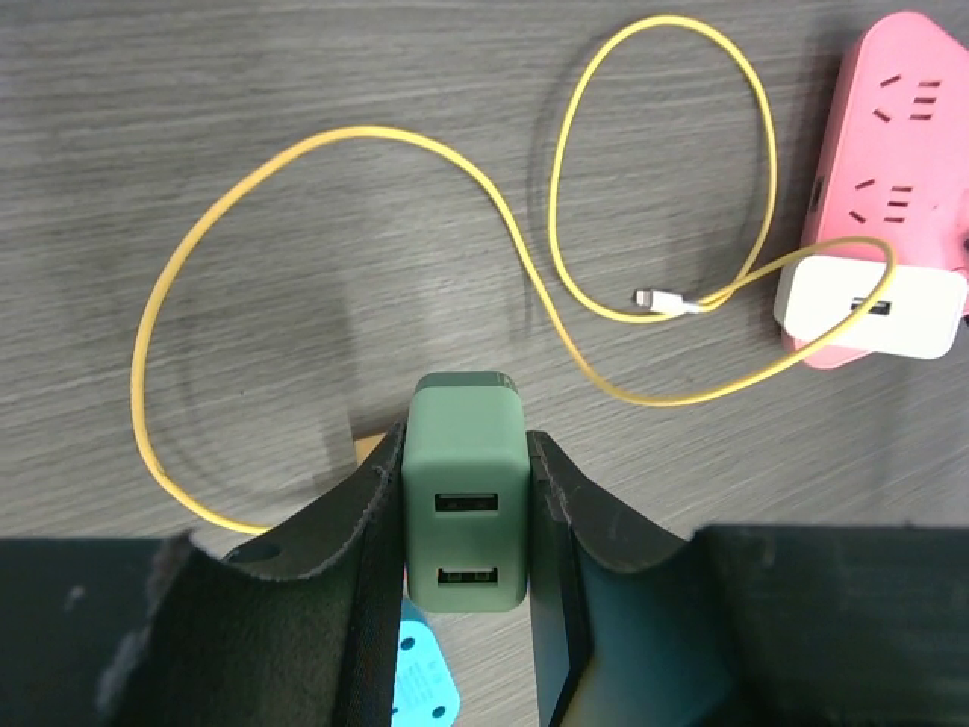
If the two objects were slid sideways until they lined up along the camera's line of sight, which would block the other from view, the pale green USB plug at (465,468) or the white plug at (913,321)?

the pale green USB plug

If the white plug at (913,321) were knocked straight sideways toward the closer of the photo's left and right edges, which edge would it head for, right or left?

right

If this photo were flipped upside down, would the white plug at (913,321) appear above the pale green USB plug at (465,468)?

no

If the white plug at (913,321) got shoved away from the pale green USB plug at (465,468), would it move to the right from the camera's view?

yes

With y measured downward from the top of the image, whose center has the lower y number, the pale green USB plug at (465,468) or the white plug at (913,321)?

the white plug

